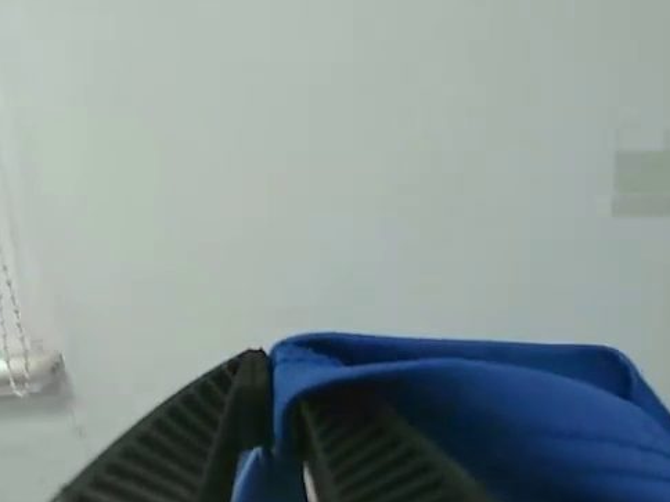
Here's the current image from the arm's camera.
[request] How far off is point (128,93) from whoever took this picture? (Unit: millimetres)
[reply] ~544 millimetres
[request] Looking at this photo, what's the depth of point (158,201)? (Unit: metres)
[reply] ~0.559 metres
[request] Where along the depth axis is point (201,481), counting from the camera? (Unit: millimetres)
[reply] ~92 millimetres
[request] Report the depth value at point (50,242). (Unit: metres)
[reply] ~0.573 metres
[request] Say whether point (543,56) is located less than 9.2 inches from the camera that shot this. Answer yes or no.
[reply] no
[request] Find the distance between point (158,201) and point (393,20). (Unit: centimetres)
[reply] ~25.6 centimetres
